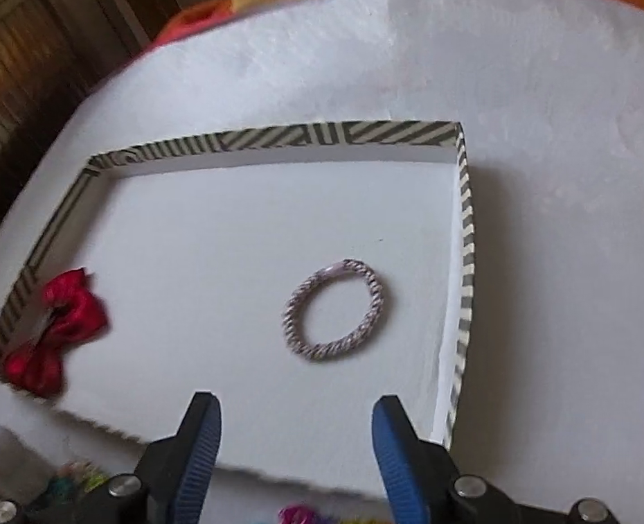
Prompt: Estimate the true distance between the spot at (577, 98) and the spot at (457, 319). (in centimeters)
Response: 22.6cm

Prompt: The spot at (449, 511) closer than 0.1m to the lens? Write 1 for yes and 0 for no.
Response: 1

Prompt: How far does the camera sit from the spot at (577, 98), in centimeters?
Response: 28.4cm

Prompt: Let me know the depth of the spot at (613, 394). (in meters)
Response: 0.176m

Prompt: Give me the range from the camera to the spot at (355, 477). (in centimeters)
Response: 18.6cm

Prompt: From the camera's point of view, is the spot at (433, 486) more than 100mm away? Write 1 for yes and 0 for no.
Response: 0

